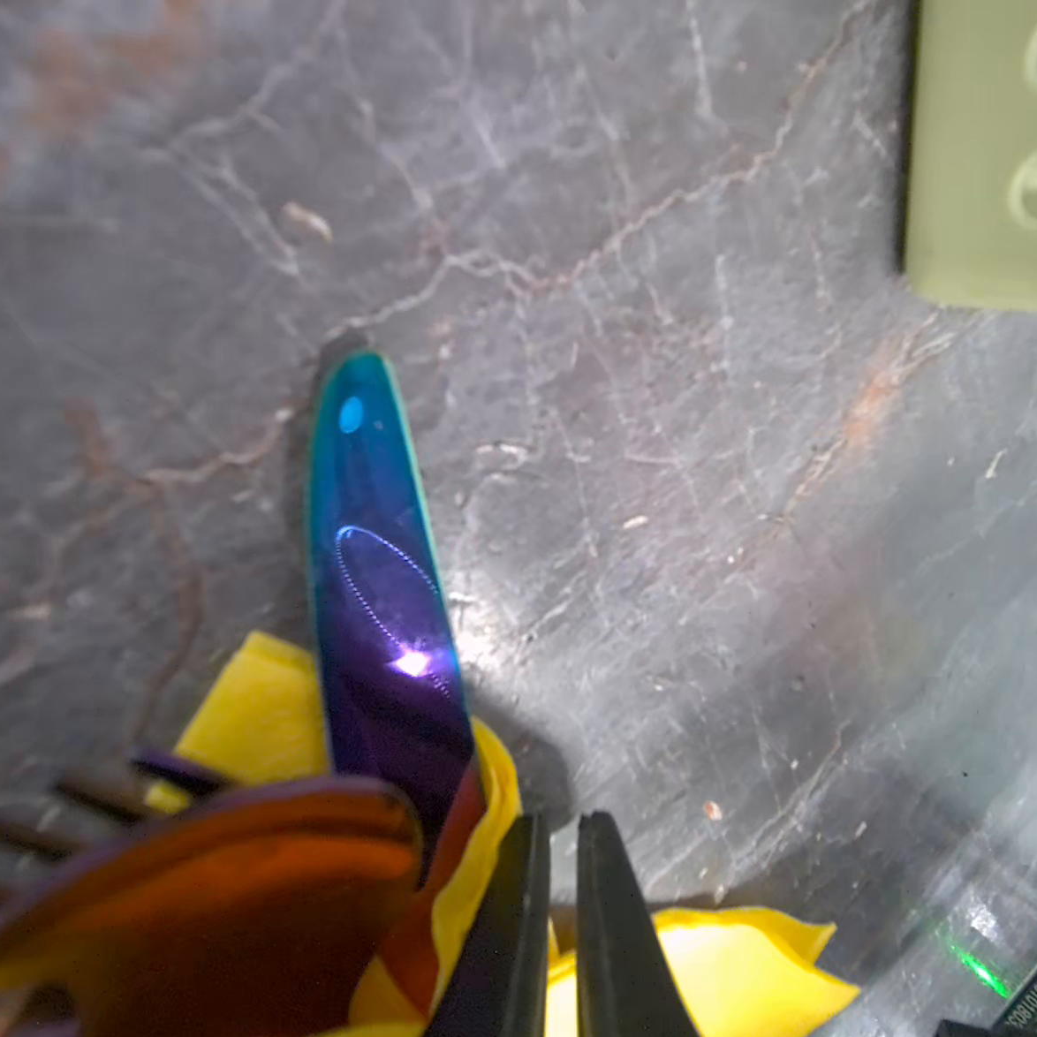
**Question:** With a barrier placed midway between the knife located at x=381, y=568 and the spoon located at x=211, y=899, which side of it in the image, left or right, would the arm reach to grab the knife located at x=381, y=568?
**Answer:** right

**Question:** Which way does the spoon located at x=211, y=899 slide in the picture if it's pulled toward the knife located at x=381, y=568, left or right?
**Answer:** right

